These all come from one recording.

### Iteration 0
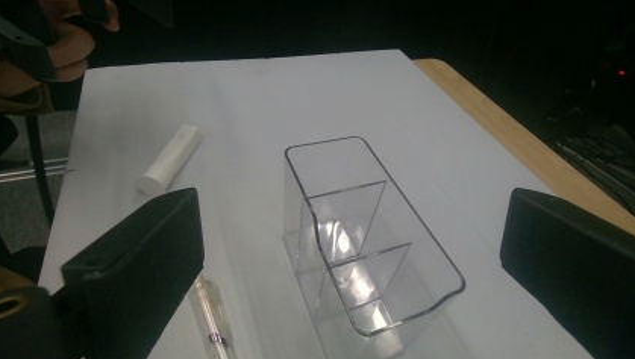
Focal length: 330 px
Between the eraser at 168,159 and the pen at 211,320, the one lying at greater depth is the eraser.
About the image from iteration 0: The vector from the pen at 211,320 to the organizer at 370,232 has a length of 0.134 m.

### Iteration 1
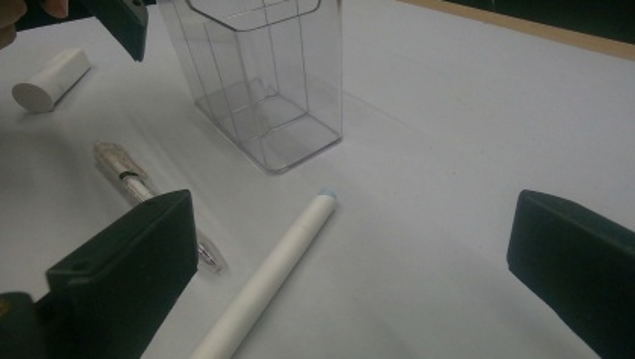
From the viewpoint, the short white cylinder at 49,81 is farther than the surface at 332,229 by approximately 0.106 m.
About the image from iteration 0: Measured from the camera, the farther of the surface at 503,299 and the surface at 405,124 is the surface at 405,124.

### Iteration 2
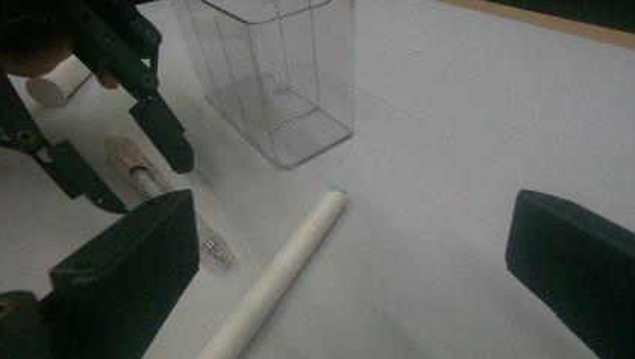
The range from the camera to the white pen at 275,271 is 0.139 m.
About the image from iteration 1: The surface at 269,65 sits 0.157 m from the camera.
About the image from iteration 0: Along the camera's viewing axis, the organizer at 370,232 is 0.255 m out.
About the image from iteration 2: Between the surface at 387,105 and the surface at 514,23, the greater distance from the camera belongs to the surface at 514,23.
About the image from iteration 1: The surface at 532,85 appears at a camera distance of 0.266 m.
